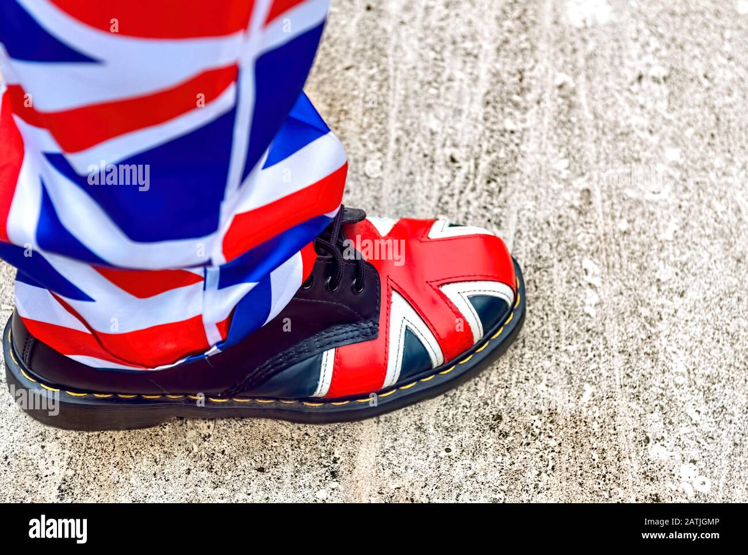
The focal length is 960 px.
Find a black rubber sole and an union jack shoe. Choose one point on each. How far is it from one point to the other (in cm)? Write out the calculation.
Black rubber sole: at (239, 407), depth ≈ 54.4 cm
Union jack shoe: at (317, 342), depth ≈ 52.2 cm
Difference across the image ≈ 6.0 cm
Depth difference = 54.4 − 52.2 = 2.2 cm
Total distance = √(difference across the image² + depth difference²) = √(6.0² + 2.2²) = 6.4 cm
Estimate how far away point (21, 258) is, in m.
0.43
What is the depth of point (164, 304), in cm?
44.7
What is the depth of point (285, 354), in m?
0.52
